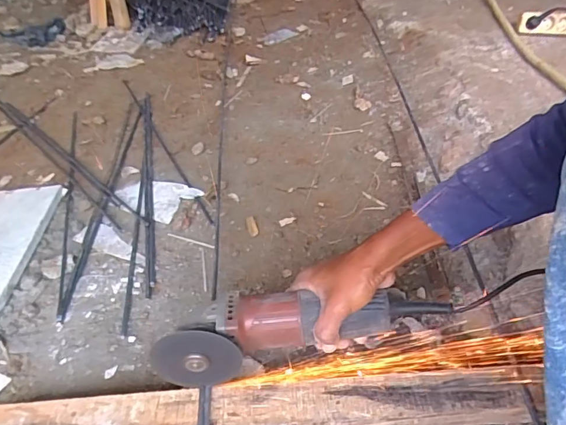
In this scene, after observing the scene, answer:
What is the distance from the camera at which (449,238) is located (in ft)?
1.580

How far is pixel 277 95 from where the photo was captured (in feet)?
4.357

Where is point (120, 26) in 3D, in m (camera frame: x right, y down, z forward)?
(-0.620, -0.706, 1.797)

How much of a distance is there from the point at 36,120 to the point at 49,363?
82.7cm

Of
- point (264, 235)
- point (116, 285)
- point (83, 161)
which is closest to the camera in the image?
point (116, 285)

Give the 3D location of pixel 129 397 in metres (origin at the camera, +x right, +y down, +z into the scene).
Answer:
(-0.184, 0.222, 0.539)

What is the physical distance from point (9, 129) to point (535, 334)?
1276 millimetres

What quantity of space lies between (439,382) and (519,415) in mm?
88

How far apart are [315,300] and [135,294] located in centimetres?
37.2

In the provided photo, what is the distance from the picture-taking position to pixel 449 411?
49.0 centimetres

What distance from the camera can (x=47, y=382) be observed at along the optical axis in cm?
63.2

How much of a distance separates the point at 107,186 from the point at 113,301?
345mm

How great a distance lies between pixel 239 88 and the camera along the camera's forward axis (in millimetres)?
1397

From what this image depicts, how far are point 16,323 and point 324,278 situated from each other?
522 millimetres

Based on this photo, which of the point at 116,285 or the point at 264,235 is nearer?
the point at 116,285

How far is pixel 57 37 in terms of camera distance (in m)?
1.732

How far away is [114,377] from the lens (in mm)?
638

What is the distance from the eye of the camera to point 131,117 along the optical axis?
4.127 ft

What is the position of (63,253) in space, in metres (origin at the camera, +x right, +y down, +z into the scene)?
(-0.406, 0.076, 0.845)

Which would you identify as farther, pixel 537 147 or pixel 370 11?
pixel 370 11

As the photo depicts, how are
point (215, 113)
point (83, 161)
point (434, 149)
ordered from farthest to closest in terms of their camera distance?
point (215, 113) > point (83, 161) > point (434, 149)

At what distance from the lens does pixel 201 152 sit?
110.0 cm

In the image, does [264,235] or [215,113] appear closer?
[264,235]
